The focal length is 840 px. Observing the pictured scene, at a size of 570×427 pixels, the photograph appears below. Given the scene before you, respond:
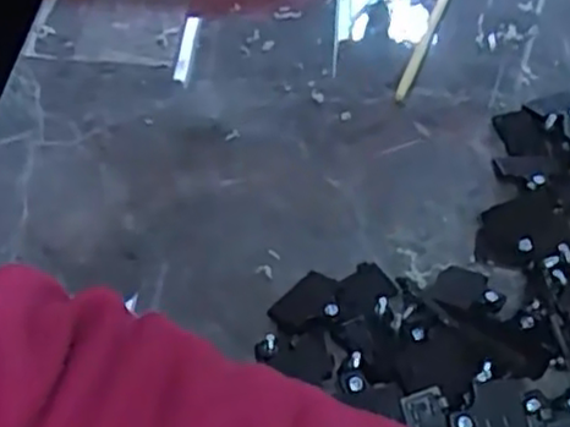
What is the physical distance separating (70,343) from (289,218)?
0.459ft

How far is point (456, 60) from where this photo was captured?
375 millimetres

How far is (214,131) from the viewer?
0.345 meters

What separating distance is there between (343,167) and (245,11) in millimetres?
103

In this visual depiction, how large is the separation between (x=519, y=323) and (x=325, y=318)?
62 mm

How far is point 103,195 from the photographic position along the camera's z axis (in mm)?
324

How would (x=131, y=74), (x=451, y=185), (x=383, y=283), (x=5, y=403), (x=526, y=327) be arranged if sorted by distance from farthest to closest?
(x=131, y=74)
(x=451, y=185)
(x=383, y=283)
(x=526, y=327)
(x=5, y=403)

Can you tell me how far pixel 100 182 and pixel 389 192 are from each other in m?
0.113

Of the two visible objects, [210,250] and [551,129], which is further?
[551,129]

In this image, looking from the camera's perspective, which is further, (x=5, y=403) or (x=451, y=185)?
(x=451, y=185)

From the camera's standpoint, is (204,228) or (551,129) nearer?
(204,228)

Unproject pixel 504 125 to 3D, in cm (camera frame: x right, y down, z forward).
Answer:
(9.1, -3.6, 35.1)

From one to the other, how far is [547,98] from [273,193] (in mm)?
127

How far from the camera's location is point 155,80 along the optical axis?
370 millimetres

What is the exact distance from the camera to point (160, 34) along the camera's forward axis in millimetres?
385

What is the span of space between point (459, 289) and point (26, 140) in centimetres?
18.1

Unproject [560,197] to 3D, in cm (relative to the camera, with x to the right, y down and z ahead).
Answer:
(10.3, -0.6, 31.8)

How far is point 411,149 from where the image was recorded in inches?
13.49

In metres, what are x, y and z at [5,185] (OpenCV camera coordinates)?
(-0.111, -0.011, 0.327)

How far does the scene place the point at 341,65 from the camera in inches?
14.74

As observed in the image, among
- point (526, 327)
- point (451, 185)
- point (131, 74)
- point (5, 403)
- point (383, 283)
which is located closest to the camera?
point (5, 403)

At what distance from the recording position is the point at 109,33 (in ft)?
1.268

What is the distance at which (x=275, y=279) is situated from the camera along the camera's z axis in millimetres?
299
